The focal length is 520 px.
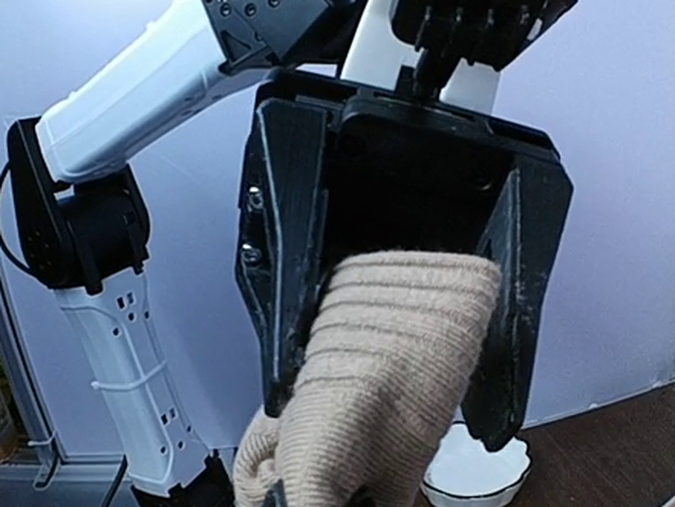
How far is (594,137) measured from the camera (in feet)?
2.038

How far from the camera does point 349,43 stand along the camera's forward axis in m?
0.241

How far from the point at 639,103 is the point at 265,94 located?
0.655 metres

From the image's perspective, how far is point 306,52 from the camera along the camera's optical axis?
9.19 inches

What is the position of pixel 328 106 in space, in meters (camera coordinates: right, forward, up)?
(-0.003, 0.151, 0.044)

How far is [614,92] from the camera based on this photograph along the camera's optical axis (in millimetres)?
607

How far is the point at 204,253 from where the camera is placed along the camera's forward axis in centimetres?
61.0

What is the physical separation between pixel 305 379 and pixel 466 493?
52.7cm

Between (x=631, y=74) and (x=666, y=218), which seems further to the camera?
(x=666, y=218)

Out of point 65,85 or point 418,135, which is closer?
point 418,135

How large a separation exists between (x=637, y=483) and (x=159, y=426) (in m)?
0.535

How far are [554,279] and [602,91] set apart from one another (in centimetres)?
26.2

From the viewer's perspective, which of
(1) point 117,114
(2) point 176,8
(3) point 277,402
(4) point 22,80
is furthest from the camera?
(4) point 22,80

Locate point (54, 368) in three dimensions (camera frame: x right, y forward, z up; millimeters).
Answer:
(-377, 614, -158)

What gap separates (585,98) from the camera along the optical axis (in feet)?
1.985

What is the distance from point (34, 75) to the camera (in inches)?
20.30

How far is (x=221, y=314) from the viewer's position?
63.5cm

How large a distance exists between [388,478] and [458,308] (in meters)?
0.033

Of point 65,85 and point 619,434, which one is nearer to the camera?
point 65,85

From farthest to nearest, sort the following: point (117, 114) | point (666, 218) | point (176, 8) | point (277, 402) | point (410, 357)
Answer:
1. point (666, 218)
2. point (117, 114)
3. point (176, 8)
4. point (277, 402)
5. point (410, 357)

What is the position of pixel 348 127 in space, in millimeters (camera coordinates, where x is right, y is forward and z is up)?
(3, 146, 36)

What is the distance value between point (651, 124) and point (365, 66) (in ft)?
2.067

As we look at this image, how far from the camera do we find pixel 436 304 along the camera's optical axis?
0.092m
